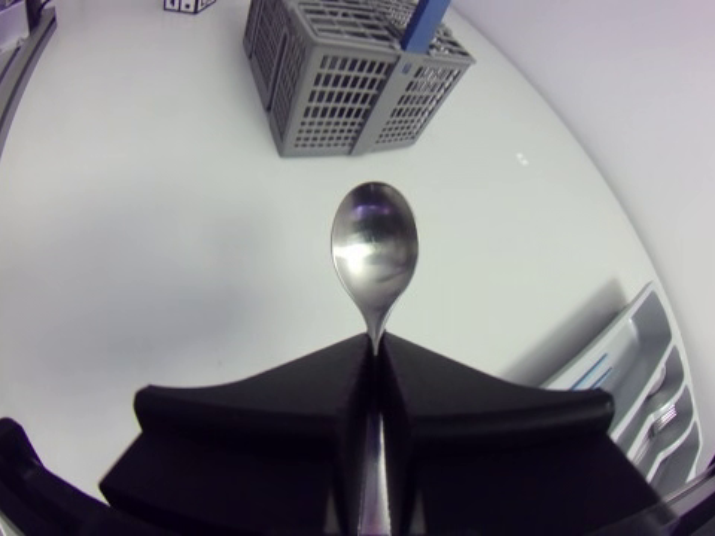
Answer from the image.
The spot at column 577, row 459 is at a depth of 1.3 inches.
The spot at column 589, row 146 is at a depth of 20.7 inches.
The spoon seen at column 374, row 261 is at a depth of 4.2 inches.
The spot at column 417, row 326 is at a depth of 9.7 inches.
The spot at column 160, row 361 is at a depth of 7.0 inches.
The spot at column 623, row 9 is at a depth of 13.1 inches.
